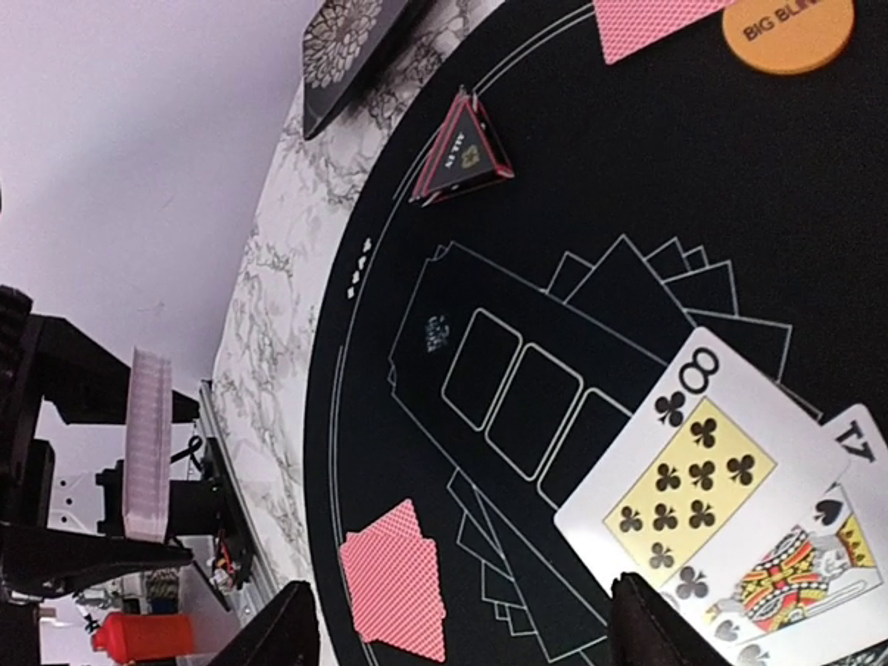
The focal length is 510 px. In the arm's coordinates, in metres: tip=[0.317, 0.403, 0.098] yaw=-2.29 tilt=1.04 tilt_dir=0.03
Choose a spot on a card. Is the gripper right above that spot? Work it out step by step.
Card: at (717, 463)
Where the gripper would land: (657, 548)
Error right in the image ≈ 0.021 m
Error up in the image ≈ 0.026 m
Image right, in the arm's axes = (cos(yaw), sin(yaw)) = (cos(-2.29), sin(-2.29)) = (-0.659, -0.752)
Image up, in the arm's axes = (-sin(yaw), cos(yaw)) = (0.752, -0.659)
Move = error right × image right + error up × image up = 0.021 × (-0.659, -0.752) + 0.026 × (0.752, -0.659) = (0.006, -0.033) m
Goal = tip + move = (0.317, 0.403) + (0.006, -0.033) = (0.323, 0.370) m
Length of the move = √(0.006² + (-0.033)²) = 0.034 m
Lined up (within 0.02 m)? 0.034 ≥ 0.02, so no
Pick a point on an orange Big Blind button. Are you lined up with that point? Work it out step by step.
Orange Big Blind button: at (776, 36)
Where the gripper would land: (657, 548)
Error right in the image ≈ 0.074 m
Error up in the image ≈ 0.157 m
Image right, in the arm's axes = (cos(yaw), sin(yaw)) = (cos(-2.29), sin(-2.29)) = (-0.659, -0.752)
Image up, in the arm's axes = (-sin(yaw), cos(yaw)) = (0.752, -0.659)
Move = error right × image right + error up × image up = 0.074 × (-0.659, -0.752) + 0.157 × (0.752, -0.659) = (0.069, -0.159) m
Goal = tip + move = (0.317, 0.403) + (0.069, -0.159) = (0.386, 0.244) m
Length of the move = √(0.069² + (-0.159)²) = 0.173 m
Lined up (within 0.02 m)? 0.173 ≥ 0.02, so no
